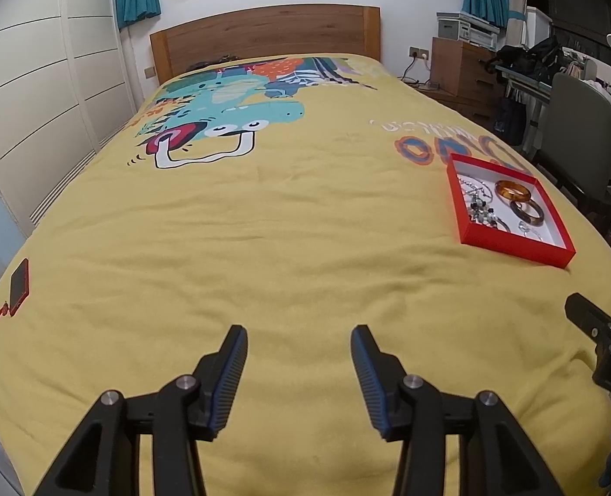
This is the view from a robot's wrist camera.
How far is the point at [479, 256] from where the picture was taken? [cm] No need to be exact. 29 centimeters
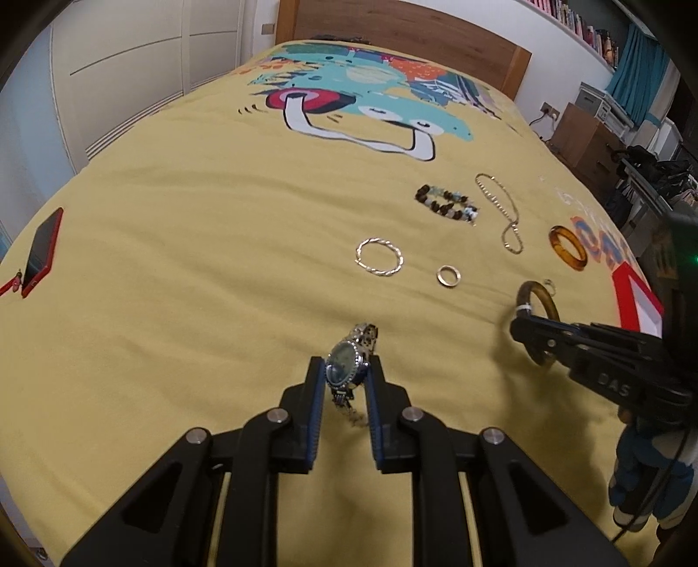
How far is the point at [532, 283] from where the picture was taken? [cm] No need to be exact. 19 centimeters
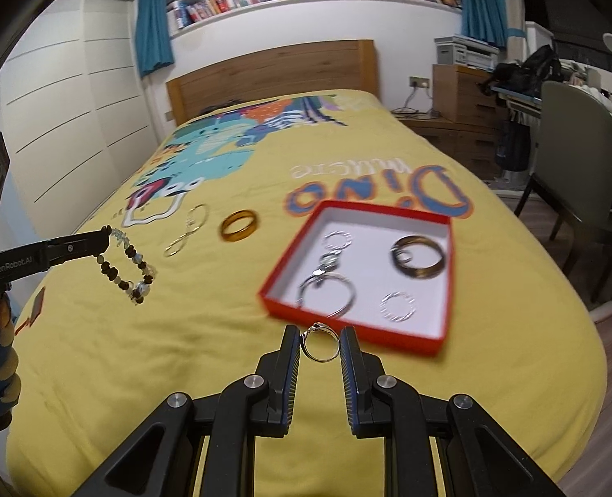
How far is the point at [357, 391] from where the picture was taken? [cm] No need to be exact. 7 centimeters
